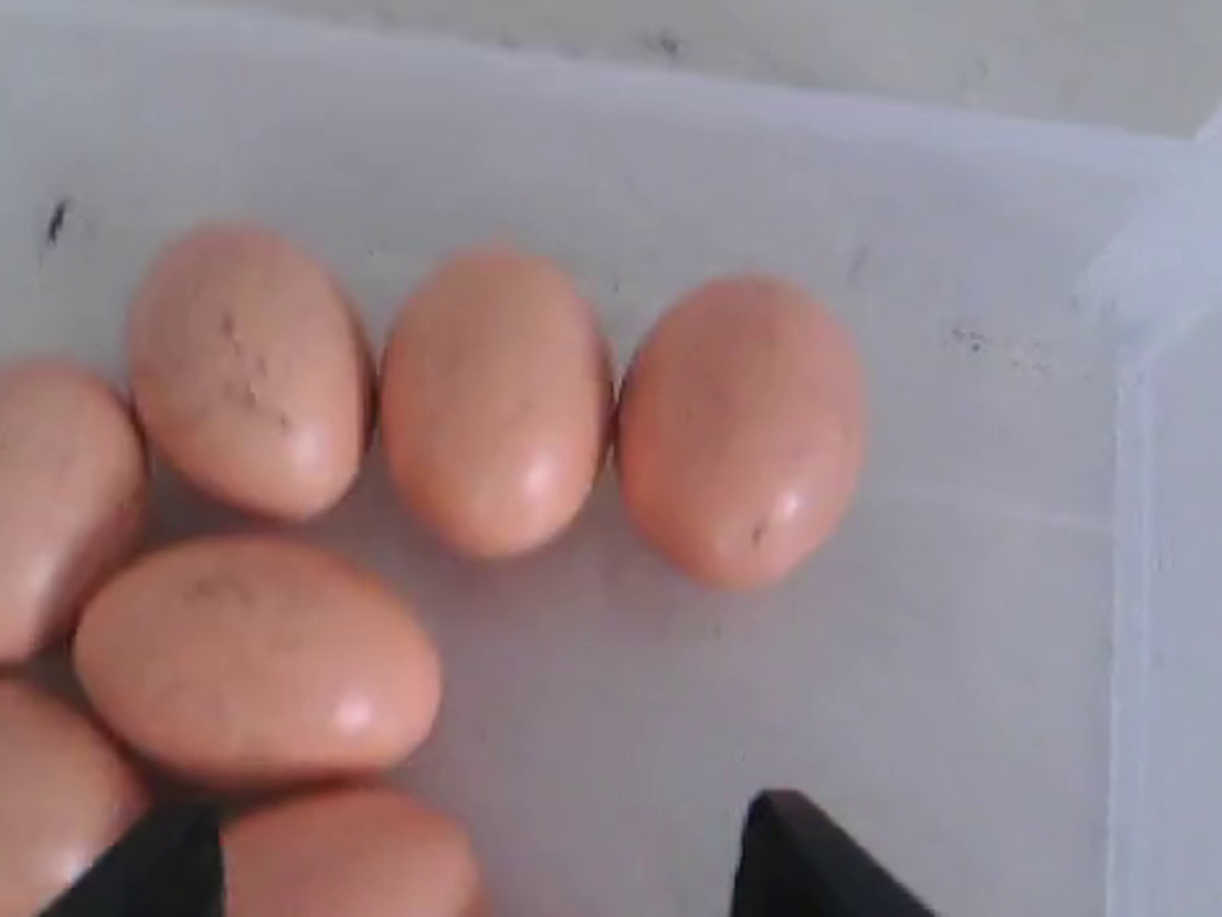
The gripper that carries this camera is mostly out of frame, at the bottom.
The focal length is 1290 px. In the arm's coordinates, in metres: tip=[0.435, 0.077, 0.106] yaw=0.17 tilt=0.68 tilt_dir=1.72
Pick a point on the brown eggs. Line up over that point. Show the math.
Brown eggs: pixel (256, 662)
Going straight down, the gripper lands at: (463, 915)
Error right in the image ≈ -0.032 m
Error up in the image ≈ 0.036 m
Image right, in the arm's axes = (cos(yaw), sin(yaw)) = (cos(0.17), sin(0.17)) = (0.986, 0.169)
Image up, in the arm's axes = (-sin(yaw), cos(yaw)) = (-0.169, 0.986)
Move = error right × image right + error up × image up = -0.032 × (0.986, 0.169) + 0.036 × (-0.169, 0.986) = (-0.038, 0.030) m
Target = tip + move = (0.435, 0.077) + (-0.038, 0.030) = (0.397, 0.107) m
Distance to move = √((-0.038)² + 0.030²) = 0.048 m
Already lined up (within 0.02 m)? 0.048 ≥ 0.02, so no
